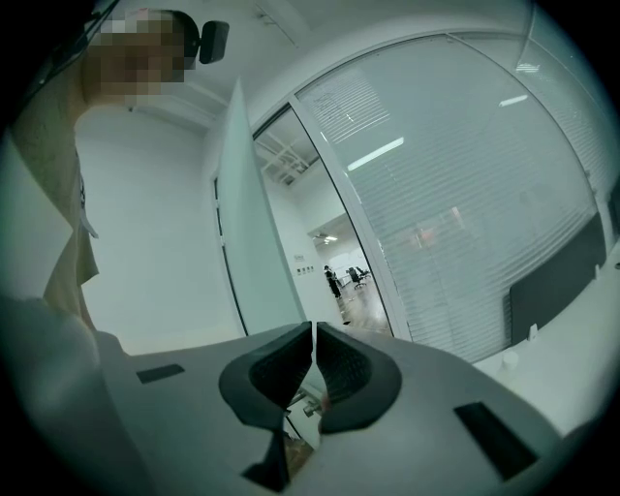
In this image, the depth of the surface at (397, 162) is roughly 44 cm.
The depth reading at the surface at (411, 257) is 43 cm.
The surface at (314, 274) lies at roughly 250 cm from the camera.
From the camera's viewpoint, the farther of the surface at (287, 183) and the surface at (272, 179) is the surface at (287, 183).
